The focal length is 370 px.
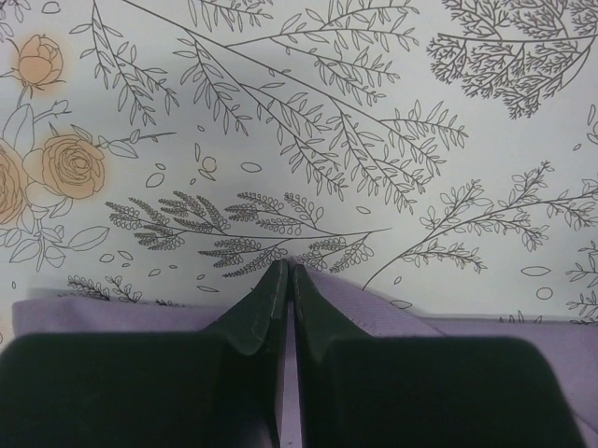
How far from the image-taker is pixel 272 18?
12.9 centimetres

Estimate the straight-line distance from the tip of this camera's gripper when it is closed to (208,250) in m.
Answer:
0.035

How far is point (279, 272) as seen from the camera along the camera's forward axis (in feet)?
0.420

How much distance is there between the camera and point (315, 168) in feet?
0.466

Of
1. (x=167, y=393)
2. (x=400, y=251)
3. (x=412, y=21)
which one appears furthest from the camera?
(x=400, y=251)

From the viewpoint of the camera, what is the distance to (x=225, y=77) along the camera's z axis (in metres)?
0.135

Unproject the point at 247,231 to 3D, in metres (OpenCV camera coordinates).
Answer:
(-0.018, 0.002, 0.151)

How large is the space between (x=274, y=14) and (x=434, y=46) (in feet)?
0.189

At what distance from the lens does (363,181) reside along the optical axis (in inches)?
5.60

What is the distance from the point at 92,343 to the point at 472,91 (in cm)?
14.2

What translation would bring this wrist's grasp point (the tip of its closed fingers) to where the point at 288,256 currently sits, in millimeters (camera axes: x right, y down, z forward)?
(0, -6, 3)

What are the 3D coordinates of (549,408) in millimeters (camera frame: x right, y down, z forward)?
(21, 15, 30)

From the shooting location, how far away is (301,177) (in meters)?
0.143

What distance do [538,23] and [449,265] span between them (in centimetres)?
9.1

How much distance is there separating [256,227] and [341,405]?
121 millimetres

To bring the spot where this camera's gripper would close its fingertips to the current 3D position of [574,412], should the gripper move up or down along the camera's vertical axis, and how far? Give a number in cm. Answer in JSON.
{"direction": "down", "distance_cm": 6.2}

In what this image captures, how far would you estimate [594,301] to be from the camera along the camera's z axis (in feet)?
0.493

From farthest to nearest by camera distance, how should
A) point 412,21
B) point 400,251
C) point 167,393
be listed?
point 400,251 > point 412,21 > point 167,393

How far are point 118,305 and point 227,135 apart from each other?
8.8 centimetres

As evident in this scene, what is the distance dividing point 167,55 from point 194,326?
0.109m

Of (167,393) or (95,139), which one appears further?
(95,139)

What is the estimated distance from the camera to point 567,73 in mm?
128

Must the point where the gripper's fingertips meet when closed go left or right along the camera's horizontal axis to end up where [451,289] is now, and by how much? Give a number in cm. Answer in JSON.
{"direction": "right", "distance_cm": 6.8}

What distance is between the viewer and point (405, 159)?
139mm

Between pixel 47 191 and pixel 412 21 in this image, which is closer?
pixel 412 21

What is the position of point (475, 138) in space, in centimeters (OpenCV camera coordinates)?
(6.8, -3.3, 13.6)
